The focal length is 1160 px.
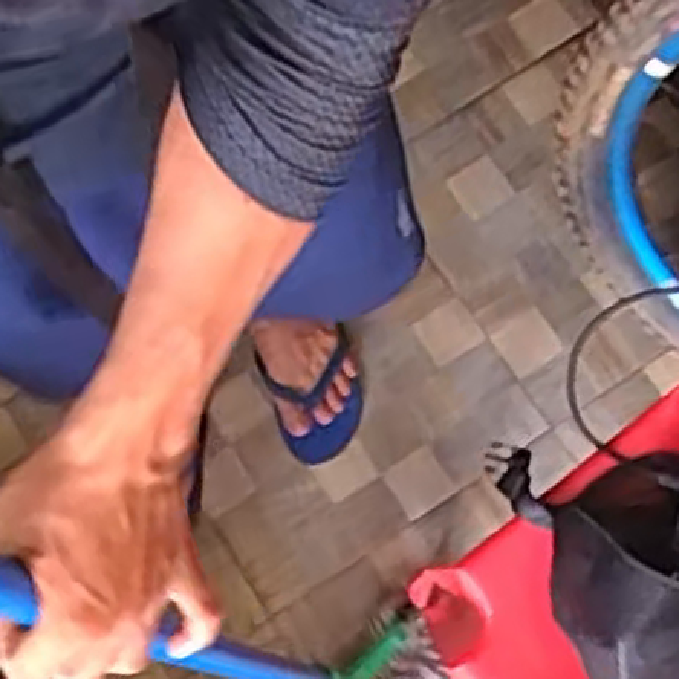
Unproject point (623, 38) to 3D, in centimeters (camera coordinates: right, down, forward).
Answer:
(24.5, -25.9, 99.0)

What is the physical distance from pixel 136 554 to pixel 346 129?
21.5 cm

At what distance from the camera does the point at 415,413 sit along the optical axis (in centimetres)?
137.2

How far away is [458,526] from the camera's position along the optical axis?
1334mm

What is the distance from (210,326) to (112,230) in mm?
224

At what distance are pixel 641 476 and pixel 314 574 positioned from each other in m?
0.586

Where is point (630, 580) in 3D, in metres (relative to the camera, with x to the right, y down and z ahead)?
(0.203, 0.167, 0.791)

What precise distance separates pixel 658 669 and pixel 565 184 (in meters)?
0.558

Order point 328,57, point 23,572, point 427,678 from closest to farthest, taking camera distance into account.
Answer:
point 328,57 < point 23,572 < point 427,678

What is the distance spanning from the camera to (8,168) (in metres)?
0.588

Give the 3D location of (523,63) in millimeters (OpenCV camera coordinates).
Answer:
(233, -347, 1453)

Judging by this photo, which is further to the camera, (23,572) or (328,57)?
(23,572)

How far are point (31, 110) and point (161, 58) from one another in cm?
8.6

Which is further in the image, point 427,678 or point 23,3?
point 427,678

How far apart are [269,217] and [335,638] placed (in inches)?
36.69

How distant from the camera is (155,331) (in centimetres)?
50.2

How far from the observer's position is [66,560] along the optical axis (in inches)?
20.17

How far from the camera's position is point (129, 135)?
2.027 ft

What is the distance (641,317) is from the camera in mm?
1314

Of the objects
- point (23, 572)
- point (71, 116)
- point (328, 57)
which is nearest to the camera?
point (328, 57)

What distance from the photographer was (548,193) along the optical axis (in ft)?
4.588

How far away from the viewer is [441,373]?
1.380 meters
